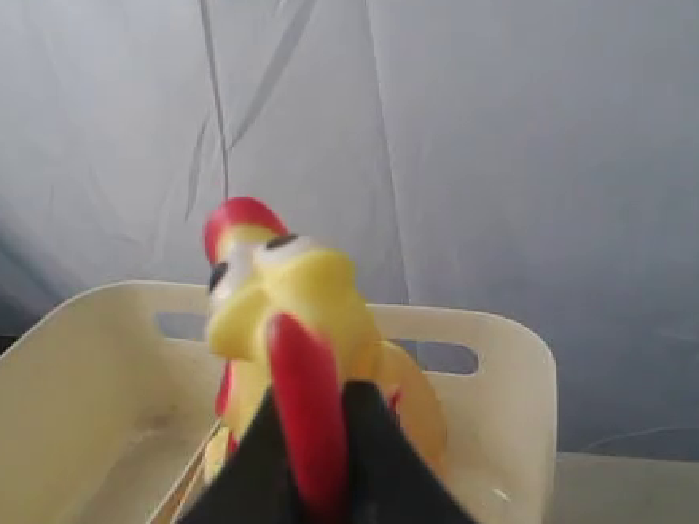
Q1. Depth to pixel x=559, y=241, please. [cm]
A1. About 65.1 centimeters

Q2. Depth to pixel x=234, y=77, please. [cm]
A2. About 63.9 centimeters

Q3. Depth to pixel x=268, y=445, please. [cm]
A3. About 9.5 centimeters

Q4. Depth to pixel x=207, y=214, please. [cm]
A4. About 73.4 centimeters

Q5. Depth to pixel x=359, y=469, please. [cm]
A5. About 9.0 centimeters

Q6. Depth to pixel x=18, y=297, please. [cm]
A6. About 99.3 centimeters

